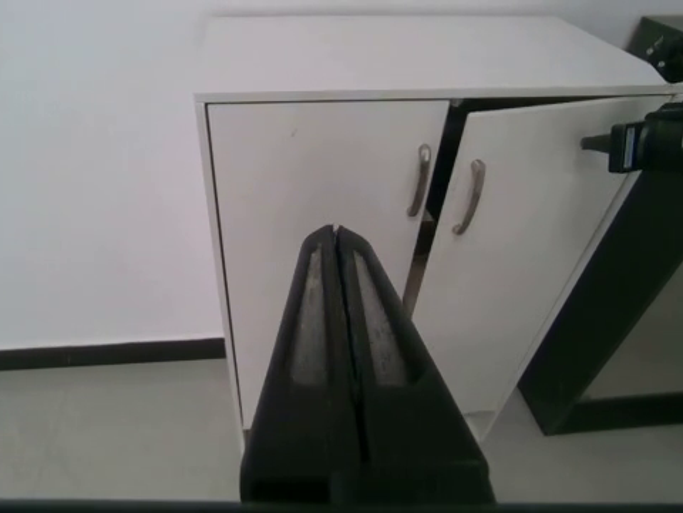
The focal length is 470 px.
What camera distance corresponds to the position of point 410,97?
41.7cm

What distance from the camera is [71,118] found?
2.017 ft

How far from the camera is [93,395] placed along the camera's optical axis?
906 mm

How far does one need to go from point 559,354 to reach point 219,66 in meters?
0.767

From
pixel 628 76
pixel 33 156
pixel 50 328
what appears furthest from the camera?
pixel 50 328

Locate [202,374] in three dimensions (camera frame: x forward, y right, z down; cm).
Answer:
(96.8, -29.6, 24.9)

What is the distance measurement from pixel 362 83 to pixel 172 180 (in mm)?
401

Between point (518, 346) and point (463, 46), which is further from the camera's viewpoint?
point (518, 346)

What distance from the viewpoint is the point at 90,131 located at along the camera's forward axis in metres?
0.631

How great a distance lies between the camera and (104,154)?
656mm

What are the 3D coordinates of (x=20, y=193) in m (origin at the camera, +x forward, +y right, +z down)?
(0.671, -0.492, -0.098)

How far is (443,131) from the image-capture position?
1.524ft

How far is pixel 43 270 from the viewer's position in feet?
2.538

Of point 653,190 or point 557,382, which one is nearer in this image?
point 653,190

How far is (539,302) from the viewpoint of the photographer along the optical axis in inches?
26.11

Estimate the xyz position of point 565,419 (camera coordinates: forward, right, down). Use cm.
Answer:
(91.7, 42.0, 30.8)

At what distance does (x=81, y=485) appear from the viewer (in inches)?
31.30

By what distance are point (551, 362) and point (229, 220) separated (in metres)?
0.710

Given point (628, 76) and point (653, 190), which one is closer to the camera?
point (628, 76)

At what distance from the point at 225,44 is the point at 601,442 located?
3.313 ft

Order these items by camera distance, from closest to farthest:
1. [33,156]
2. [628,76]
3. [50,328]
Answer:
1. [628,76]
2. [33,156]
3. [50,328]

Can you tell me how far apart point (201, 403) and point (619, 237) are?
79.2cm

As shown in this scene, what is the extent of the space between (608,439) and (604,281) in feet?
1.384
